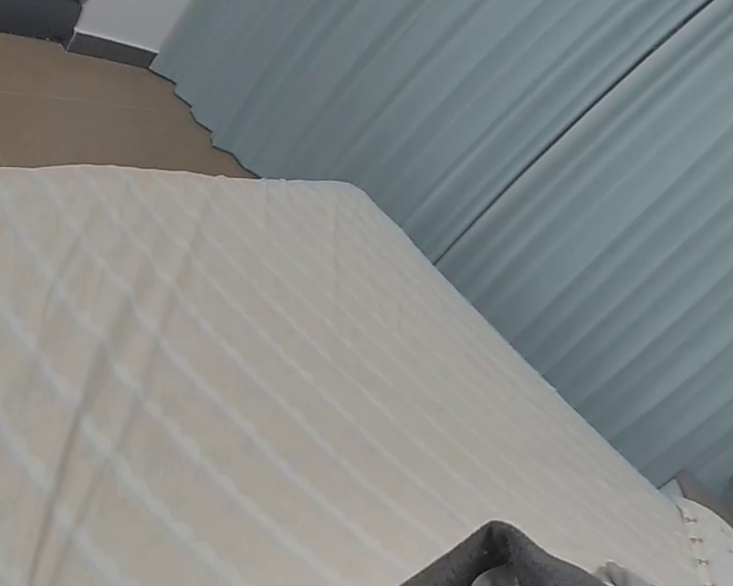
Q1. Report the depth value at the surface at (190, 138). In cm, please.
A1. 197.7 cm

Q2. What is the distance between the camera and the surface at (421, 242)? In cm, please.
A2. 177.9 cm

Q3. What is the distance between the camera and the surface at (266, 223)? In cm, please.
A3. 97.6 cm

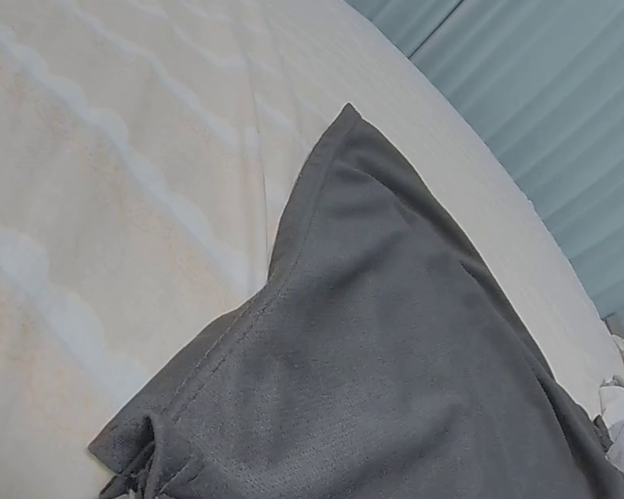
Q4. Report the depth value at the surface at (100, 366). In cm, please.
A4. 10.7 cm

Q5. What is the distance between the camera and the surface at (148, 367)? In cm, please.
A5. 11.8 cm

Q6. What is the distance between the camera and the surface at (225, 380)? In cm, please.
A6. 12.8 cm

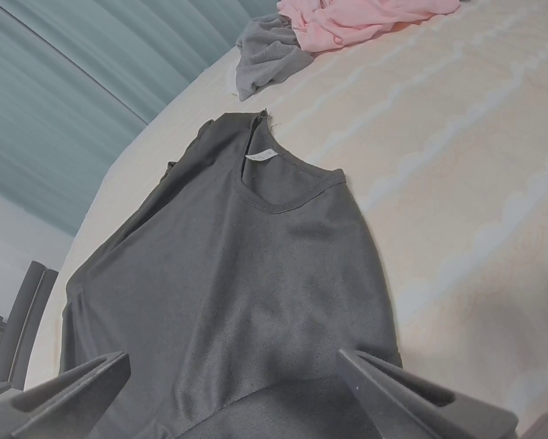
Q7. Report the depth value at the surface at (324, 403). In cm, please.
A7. 9.7 cm

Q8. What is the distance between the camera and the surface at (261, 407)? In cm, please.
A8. 10.4 cm

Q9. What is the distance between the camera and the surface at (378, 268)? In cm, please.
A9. 13.3 cm

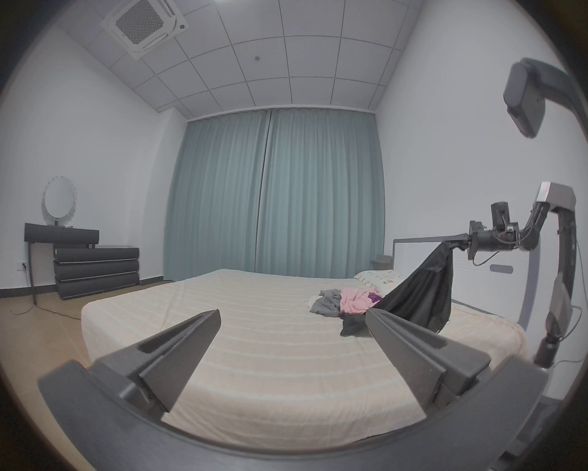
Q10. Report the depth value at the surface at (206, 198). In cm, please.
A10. 214.2 cm

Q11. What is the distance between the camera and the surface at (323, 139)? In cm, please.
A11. 206.1 cm

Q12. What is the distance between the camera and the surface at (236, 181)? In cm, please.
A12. 211.7 cm

